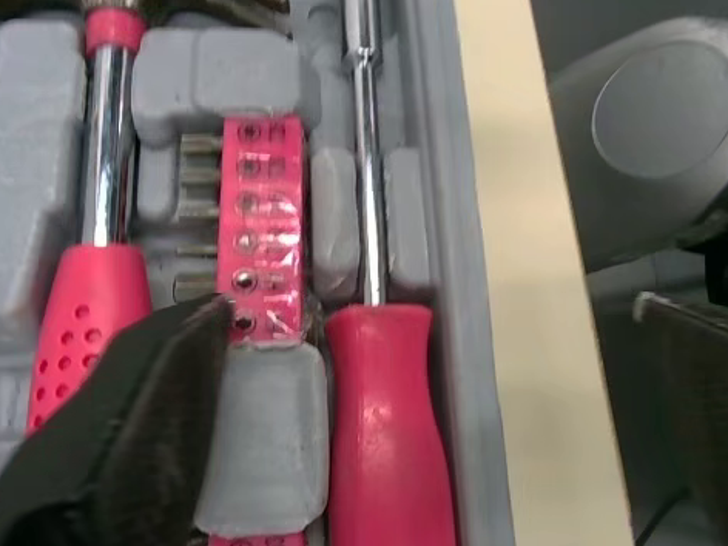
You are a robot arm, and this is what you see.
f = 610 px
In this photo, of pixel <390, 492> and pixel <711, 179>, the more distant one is pixel <711, 179>.
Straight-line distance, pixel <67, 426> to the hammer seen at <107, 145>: 7cm.
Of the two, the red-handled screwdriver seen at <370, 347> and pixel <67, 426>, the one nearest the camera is pixel <67, 426>.
